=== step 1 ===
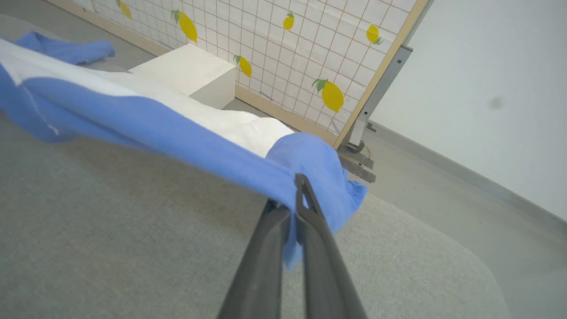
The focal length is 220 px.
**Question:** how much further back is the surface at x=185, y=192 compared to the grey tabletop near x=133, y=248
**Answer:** 4.6 centimetres

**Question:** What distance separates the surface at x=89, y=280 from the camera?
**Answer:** 17.2 centimetres

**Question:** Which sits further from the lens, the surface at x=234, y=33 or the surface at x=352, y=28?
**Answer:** the surface at x=234, y=33

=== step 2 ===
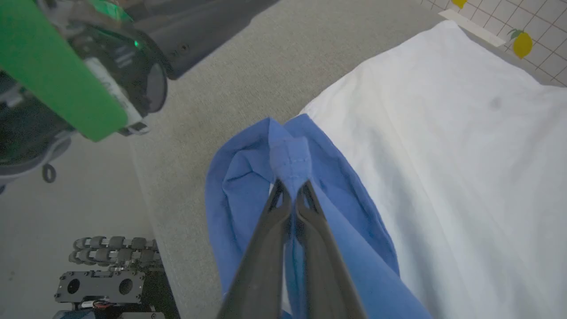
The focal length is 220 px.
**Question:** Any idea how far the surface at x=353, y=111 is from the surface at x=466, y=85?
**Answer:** 12.1 centimetres

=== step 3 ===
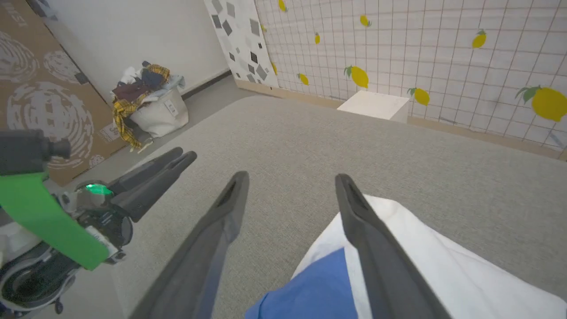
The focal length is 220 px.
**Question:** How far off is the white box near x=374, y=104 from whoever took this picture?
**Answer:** 87.7 centimetres

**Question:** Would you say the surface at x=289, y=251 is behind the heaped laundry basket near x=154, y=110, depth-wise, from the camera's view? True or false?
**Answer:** false

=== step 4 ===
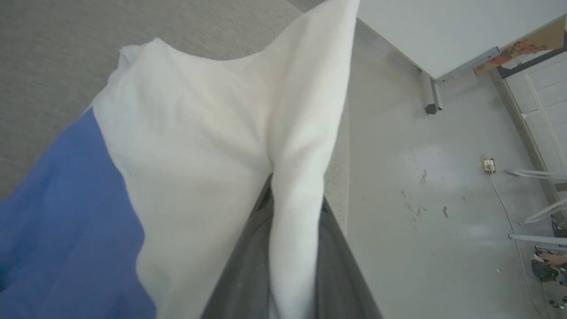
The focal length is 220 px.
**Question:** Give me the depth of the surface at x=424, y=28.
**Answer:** 94.7 centimetres

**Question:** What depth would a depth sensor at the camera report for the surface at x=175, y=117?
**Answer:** 14.0 centimetres

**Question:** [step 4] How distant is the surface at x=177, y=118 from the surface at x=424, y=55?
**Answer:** 130.4 centimetres

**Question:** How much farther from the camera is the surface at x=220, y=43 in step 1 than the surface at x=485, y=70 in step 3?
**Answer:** 15.8 centimetres

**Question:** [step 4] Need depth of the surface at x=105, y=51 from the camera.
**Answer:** 15.5 centimetres

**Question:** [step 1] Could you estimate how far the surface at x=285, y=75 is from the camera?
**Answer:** 75.3 centimetres

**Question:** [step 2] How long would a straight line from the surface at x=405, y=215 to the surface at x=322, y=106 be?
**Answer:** 12.0 centimetres

